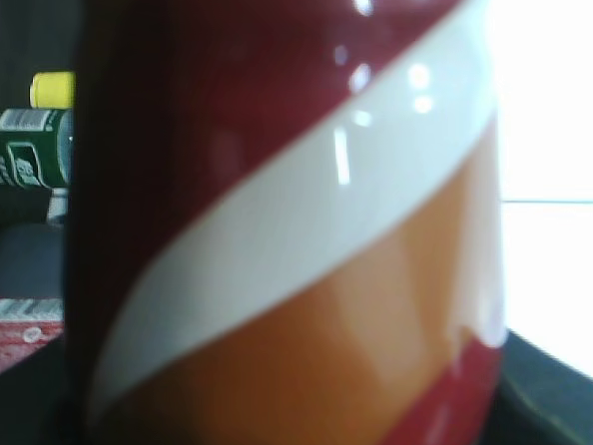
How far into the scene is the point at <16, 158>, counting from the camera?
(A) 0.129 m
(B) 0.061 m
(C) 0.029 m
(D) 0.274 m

D

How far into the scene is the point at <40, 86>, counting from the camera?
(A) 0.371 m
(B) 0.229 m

A

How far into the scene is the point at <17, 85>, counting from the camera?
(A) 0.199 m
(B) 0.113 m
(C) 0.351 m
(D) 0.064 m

C

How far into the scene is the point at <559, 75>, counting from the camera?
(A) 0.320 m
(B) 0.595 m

B

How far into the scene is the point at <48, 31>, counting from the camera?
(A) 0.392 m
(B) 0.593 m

A

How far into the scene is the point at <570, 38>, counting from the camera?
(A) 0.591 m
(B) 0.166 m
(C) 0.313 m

A

